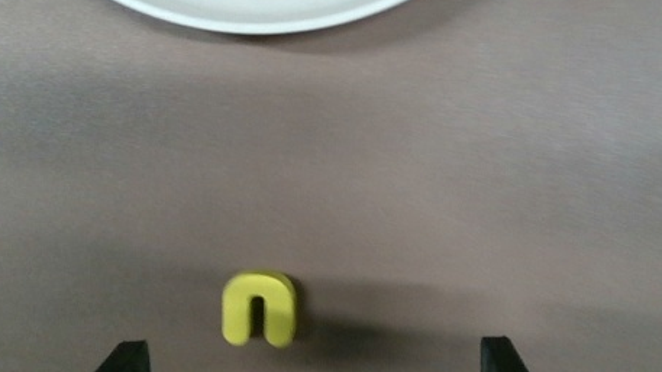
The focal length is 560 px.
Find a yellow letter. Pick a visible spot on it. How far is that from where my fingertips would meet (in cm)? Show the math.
Where the fingertips would meet: pixel (316, 346), depth: about 16.4 cm
Yellow letter: pixel (271, 285), depth: about 18.9 cm
Forward = object depth - fingertip depth = 18.9 - 16.4 = 2.5 cm
Right of the fingertips: about -1.7 cm
Down from the fingertips: about -1.1 cm
Total distance = sqrt(forward^2 + right^2 + down^2) = sqrt(2.5^2 + (-1.7)^2 + (-1.1)^2) = 3.2 cm
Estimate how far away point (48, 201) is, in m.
0.20
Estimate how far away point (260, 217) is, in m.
0.20
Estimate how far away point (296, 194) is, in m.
0.20
